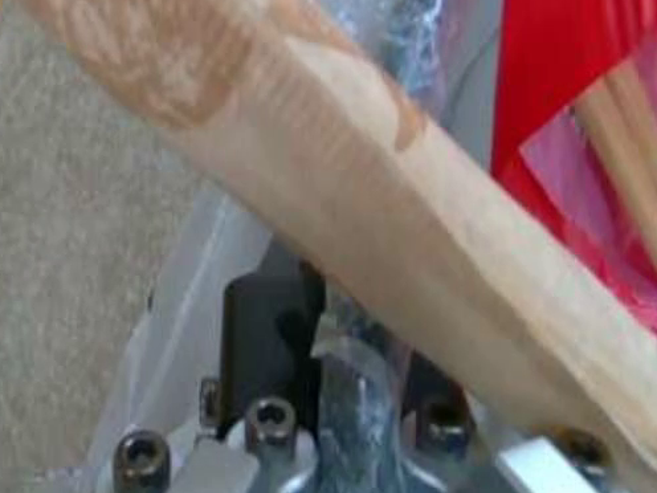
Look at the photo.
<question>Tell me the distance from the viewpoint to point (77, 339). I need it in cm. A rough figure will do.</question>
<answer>47 centimetres from the camera.</answer>
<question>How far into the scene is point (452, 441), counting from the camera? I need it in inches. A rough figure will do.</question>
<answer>Close to 4 inches.</answer>
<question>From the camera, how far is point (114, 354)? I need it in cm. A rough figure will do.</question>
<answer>About 47 centimetres from the camera.</answer>
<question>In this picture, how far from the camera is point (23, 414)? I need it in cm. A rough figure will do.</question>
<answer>Roughly 45 centimetres.</answer>
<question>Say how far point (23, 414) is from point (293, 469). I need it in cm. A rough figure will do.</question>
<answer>Roughly 42 centimetres in a straight line.</answer>
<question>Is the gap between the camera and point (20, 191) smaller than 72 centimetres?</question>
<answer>Yes</answer>
